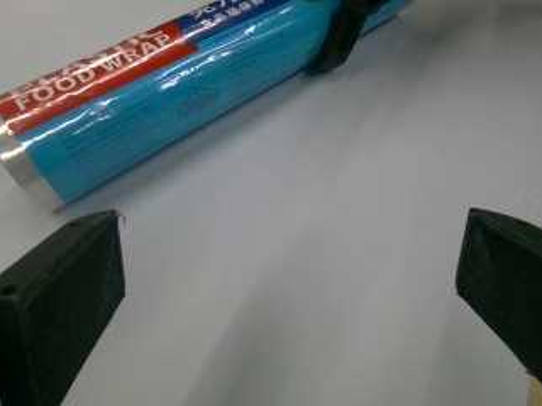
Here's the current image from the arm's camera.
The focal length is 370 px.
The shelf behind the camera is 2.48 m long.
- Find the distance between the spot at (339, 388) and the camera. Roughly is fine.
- About 146 mm.
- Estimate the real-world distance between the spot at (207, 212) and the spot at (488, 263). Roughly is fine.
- About 136 mm.
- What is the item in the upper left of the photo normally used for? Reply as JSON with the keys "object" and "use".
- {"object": "plastic food wrap", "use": "covering or wrapping food to keep it fresh"}
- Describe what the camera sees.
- A shiny blue package with a red label lies at an angle across the top left of a plain white surface, with a black object against it near the top. Two dark gripper jaws come in from the left and right edges. The surface between the jaws is empty, apart from some soft shadows.
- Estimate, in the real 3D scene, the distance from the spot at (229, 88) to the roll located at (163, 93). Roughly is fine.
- About 41 mm.
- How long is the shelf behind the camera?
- The shelf behind the camera is 2.48 m long.
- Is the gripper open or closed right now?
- The gripper is open, with a wide gap between its two jaws.
